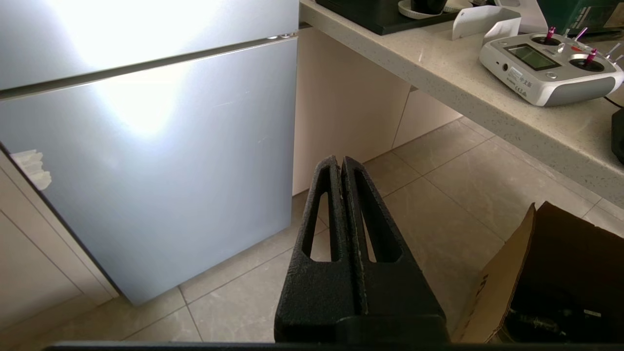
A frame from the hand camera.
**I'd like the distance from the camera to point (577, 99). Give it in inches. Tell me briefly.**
The camera depth at point (577, 99) is 18.4 inches.

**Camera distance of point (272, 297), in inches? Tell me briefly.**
By my estimate, point (272, 297) is 43.0 inches from the camera.

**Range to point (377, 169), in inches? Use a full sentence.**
Seen from the camera, point (377, 169) lies at a depth of 61.0 inches.

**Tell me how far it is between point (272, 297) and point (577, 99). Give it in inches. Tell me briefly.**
Between point (272, 297) and point (577, 99), the distance is 39.0 inches.

